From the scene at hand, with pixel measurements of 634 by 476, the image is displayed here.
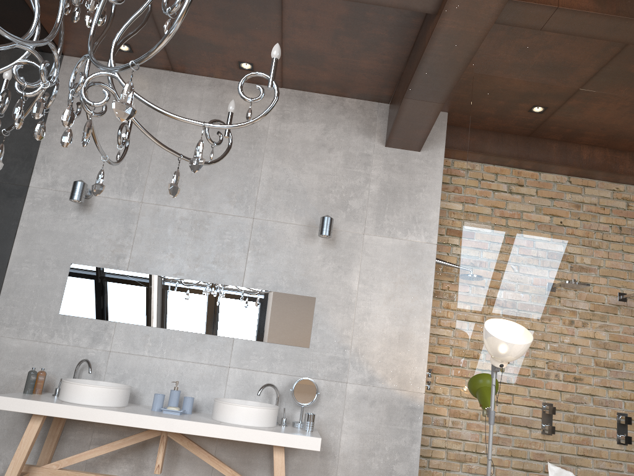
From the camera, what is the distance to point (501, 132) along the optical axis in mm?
3846

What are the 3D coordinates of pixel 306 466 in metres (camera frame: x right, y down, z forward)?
(-0.08, 1.61, 3.87)

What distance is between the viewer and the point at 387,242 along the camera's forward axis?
427cm

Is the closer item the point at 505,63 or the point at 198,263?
the point at 505,63

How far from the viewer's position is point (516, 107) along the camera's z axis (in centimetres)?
390

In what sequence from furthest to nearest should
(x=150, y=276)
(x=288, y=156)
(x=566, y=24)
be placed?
1. (x=288, y=156)
2. (x=150, y=276)
3. (x=566, y=24)

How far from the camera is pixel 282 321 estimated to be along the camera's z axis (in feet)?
13.4

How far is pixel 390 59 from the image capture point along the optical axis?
3902mm

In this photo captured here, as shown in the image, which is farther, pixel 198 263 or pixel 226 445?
pixel 198 263

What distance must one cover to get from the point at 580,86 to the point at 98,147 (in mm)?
3302

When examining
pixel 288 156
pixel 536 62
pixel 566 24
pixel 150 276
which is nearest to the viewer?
pixel 566 24

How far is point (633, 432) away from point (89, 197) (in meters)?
4.08

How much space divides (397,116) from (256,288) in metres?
1.65

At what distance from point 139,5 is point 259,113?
1188mm

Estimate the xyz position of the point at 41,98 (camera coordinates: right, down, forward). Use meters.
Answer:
(-0.91, -0.46, 1.81)

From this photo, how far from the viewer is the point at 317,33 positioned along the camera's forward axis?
3.72m

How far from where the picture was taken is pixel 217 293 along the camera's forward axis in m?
4.10

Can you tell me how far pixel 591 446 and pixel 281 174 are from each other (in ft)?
9.30

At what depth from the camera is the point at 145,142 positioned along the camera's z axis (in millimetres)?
4335

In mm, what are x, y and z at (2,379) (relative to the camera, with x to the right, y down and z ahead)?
(-2224, 1000, 3879)

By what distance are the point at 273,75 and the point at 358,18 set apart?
1.76 metres

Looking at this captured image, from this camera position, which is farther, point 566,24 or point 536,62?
point 536,62

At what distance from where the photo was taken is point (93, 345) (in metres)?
3.97
